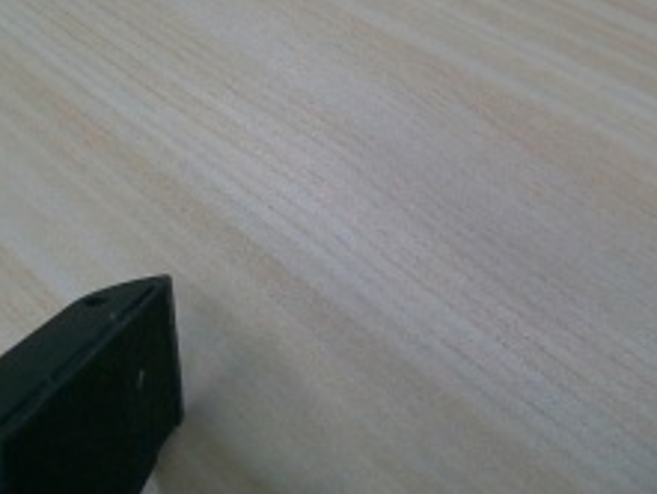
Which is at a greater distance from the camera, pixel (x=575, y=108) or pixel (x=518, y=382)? pixel (x=575, y=108)
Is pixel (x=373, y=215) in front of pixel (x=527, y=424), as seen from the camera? no
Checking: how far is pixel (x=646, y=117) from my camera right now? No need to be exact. 0.12 metres
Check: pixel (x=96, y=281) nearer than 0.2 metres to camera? yes
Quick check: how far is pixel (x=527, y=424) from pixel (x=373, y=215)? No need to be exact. 0.04 metres
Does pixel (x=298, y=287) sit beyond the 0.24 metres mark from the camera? no
